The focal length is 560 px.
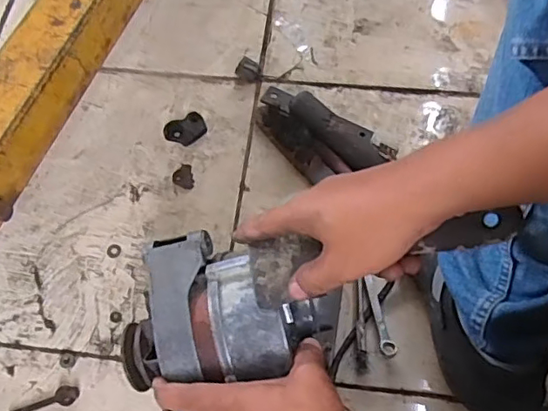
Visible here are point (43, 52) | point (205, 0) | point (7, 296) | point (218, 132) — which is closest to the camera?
point (43, 52)

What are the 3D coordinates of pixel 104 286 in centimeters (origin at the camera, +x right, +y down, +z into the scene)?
(-20.4, 9.8, 67.1)

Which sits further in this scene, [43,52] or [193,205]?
[193,205]

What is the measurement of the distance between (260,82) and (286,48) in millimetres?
74

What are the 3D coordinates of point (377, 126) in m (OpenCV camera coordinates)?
(0.142, -0.108, 0.758)

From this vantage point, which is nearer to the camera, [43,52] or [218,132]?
[43,52]

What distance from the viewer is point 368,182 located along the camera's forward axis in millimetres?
341

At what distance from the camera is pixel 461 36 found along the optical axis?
2.676ft

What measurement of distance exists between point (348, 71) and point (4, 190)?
47.7cm

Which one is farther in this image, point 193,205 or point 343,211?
point 193,205

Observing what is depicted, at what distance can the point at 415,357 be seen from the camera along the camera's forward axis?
2.042ft

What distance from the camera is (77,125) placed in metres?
0.771

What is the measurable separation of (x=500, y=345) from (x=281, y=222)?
0.851ft

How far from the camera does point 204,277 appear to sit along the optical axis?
1.498ft

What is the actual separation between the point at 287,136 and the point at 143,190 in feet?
0.659

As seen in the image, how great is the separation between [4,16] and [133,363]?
0.630m

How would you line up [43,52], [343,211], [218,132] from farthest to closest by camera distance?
1. [218,132]
2. [43,52]
3. [343,211]

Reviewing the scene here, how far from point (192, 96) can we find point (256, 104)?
0.311 ft

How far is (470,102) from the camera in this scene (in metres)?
0.767

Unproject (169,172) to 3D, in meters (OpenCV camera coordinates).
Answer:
(-0.138, -0.043, 0.735)

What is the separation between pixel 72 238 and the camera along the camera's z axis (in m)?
0.699

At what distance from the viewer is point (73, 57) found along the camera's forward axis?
0.626 metres

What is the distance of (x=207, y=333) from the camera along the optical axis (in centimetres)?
43.3
